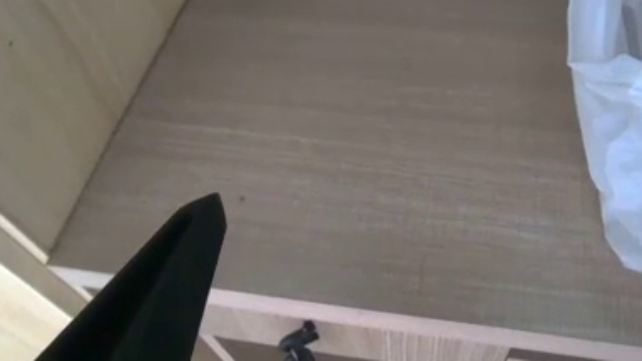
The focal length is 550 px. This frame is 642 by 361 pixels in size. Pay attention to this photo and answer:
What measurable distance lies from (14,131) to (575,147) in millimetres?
387

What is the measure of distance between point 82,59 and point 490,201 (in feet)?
1.021

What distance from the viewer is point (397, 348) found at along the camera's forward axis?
0.437 m

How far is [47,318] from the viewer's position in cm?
45.0

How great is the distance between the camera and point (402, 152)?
1.362 feet

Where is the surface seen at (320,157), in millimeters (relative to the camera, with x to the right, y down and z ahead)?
(1, -16, 420)

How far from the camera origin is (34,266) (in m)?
0.398

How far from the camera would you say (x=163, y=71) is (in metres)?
0.497

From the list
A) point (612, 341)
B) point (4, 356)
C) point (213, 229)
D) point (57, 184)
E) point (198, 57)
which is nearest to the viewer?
point (213, 229)

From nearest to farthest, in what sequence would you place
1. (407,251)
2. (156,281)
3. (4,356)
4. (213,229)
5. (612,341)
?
(156,281) → (213,229) → (612,341) → (407,251) → (4,356)

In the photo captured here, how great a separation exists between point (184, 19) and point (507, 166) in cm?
32.9

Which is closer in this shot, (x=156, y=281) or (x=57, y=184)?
(x=156, y=281)

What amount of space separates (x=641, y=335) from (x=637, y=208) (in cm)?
8.0

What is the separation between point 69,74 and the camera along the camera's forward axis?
0.409 meters

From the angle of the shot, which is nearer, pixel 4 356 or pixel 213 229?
pixel 213 229

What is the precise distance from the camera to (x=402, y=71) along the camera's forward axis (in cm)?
46.9

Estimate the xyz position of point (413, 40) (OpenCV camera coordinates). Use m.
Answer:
(0.085, -0.123, 0.491)

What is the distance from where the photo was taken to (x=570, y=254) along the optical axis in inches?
13.66

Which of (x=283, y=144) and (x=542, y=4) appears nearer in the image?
(x=283, y=144)

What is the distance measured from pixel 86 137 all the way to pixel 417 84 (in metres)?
0.261

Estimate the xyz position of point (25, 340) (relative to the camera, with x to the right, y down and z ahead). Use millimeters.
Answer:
(-270, 148, 519)

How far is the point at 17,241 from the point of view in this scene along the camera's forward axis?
38.1 centimetres

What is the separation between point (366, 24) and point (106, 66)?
8.80 inches
